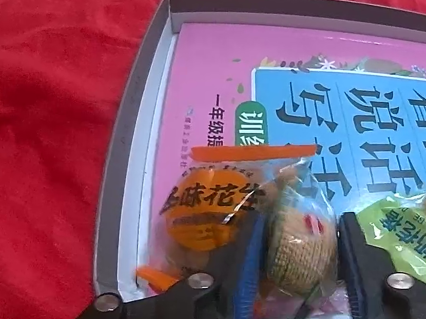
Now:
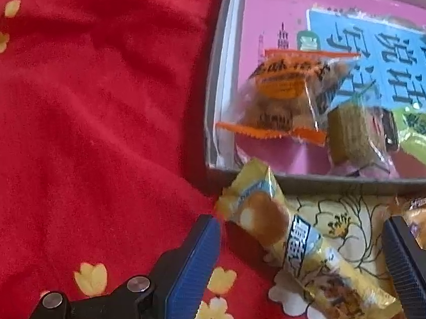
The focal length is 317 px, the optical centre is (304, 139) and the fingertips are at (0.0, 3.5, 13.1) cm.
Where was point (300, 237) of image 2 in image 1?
out of view
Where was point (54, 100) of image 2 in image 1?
out of view
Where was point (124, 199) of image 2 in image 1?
out of view
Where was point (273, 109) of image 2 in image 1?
[192, 262]
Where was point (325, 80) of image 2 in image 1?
[260, 206]
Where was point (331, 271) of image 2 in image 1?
out of view
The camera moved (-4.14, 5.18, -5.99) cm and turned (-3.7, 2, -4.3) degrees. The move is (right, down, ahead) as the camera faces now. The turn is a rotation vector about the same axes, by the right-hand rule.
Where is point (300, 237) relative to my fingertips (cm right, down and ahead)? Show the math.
Match in image 1: out of view, so can't triangulate
Depth ≈ 14.7 cm
Right of the camera ≈ -0.2 cm
Down from the camera ≈ 4.7 cm
From the fingertips = (right, down, depth) - fingertips = (-0.2, 4.7, 14.7) - (0.0, 3.5, 13.1) = (-0.2, 1.2, 1.6) cm
Would closing now pinch that exact spot? maybe
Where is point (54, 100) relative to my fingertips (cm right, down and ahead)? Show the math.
Match in image 1: out of view, so can't triangulate
Depth ≈ 15.8 cm
Right of the camera ≈ -16.2 cm
Down from the camera ≈ -2.5 cm
From the fingertips = (right, down, depth) - fingertips = (-16.2, -2.5, 15.8) - (0.0, 3.5, 13.1) = (-16.2, -6.0, 2.7) cm
Would closing now pinch that exact spot? no
